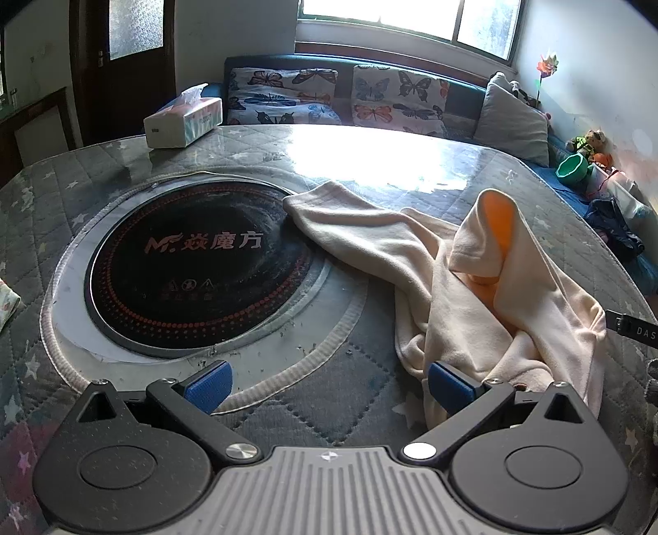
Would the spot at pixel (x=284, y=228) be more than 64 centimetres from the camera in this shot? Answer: No
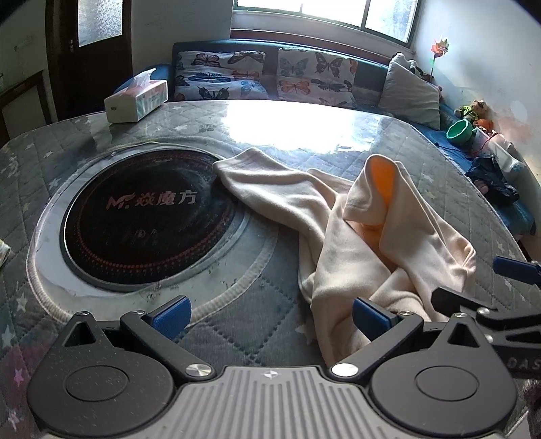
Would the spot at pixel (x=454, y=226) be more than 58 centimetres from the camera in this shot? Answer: No
